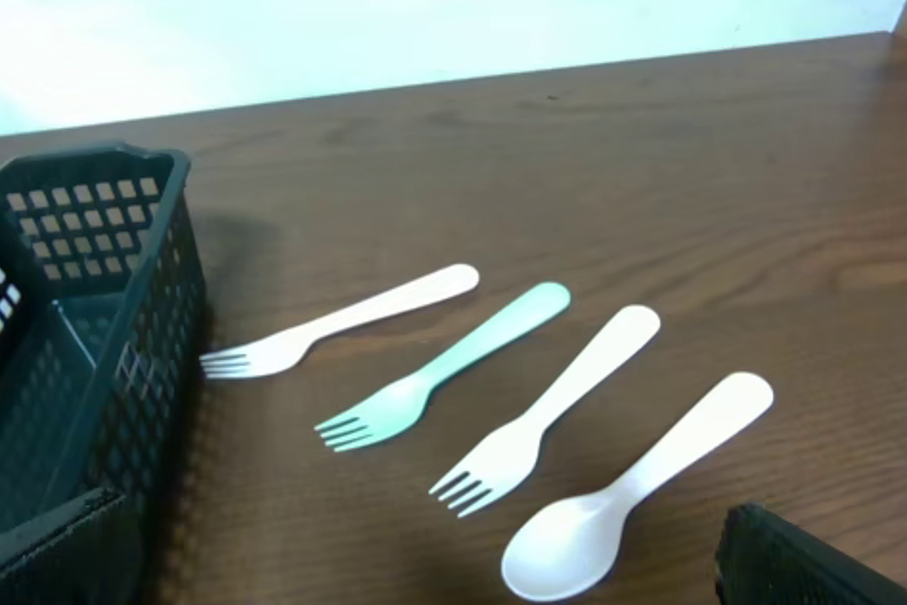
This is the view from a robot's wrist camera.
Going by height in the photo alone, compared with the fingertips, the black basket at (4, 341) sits higher.
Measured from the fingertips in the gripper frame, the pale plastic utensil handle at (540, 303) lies 0.063m right, 0.064m down and 0.246m forward.
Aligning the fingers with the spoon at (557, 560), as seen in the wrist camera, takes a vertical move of 0.110m down.
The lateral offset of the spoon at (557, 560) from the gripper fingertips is 0.051m right.
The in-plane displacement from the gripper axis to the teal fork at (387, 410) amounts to 0.018m left and 0.091m down.
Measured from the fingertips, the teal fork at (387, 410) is 0.202m away.
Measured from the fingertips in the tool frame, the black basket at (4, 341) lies 0.228m left, 0.079m down and 0.225m forward.
